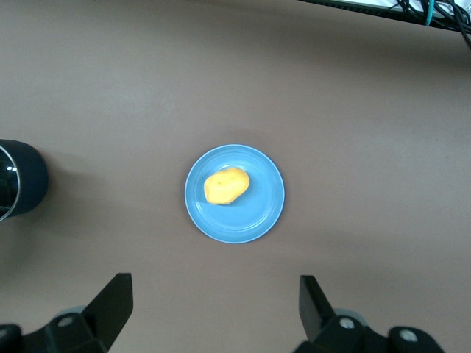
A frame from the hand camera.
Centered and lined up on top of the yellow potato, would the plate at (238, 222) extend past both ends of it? yes
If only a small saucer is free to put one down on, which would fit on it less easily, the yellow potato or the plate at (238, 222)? the plate
